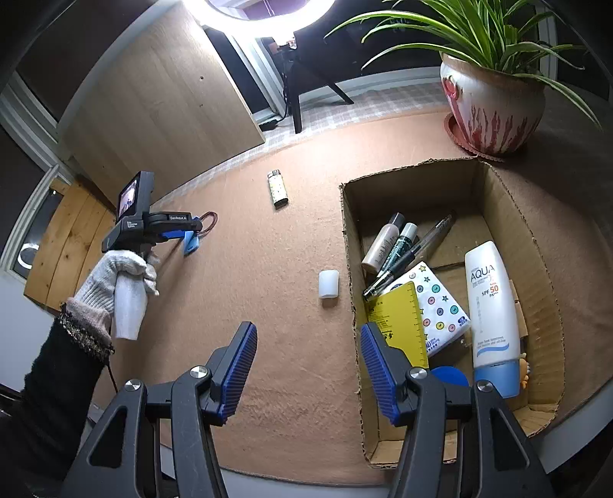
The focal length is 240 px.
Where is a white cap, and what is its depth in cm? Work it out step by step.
Pixel: (328, 277)
Edges: (328, 298), (329, 270)
Size in the image = sqrt((329 - 328)^2 + (298 - 270)^2) = 28 px
Actual size ≈ 3.1 cm
Distance = focal length * actual size / size in the image = 240 * 3.1 / 28 = 26.6 cm
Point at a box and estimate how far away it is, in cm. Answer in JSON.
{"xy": [424, 192], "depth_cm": 23.0}
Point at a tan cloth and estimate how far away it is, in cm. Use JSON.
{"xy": [294, 426], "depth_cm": 20.1}
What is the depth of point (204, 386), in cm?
7.0
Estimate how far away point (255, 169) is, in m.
0.418
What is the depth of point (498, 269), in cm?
15.5
